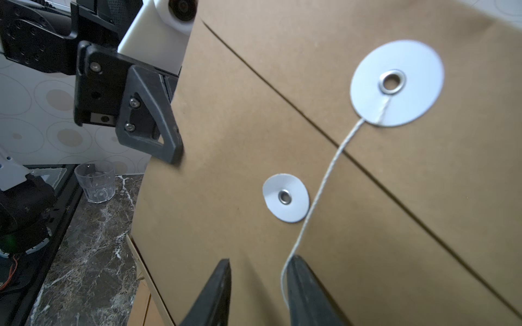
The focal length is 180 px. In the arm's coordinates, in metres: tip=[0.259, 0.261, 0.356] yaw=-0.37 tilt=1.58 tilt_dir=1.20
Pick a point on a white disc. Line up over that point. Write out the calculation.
White disc: pixel (406, 56)
Where the gripper would land: (246, 304)
Gap right in the image ≈ 0.023 m
Gap up in the image ≈ 0.007 m
Image right, in the arm's axes = (cos(yaw), sin(yaw)) = (cos(-0.37), sin(-0.37)) = (0.932, -0.362)
Image up, in the arm's axes = (-sin(yaw), cos(yaw)) = (0.362, 0.932)
Move = gap right × image right + gap up × image up = 0.023 × (0.932, -0.362) + 0.007 × (0.362, 0.932) = (0.024, -0.002) m
Goal = tip + move = (0.259, 0.261) + (0.024, -0.002) = (0.283, 0.259) m
Length of the move = √(0.024² + (-0.002)²) = 0.024 m
Lined up before the move (within 0.02 m)? 0.024 ≥ 0.02, so no
